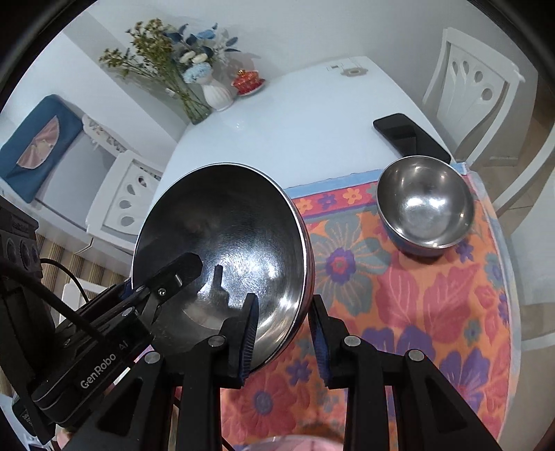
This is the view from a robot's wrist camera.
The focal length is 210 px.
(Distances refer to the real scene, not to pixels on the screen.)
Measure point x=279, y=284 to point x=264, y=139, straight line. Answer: They're about 418 millimetres apart.
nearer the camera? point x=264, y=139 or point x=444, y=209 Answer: The nearer one is point x=444, y=209.
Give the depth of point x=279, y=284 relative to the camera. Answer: Around 143 millimetres.
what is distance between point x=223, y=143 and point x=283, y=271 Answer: Straight line: 520 millimetres.
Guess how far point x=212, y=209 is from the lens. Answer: Maybe 139 millimetres.
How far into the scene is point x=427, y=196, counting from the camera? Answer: 211 millimetres or so.
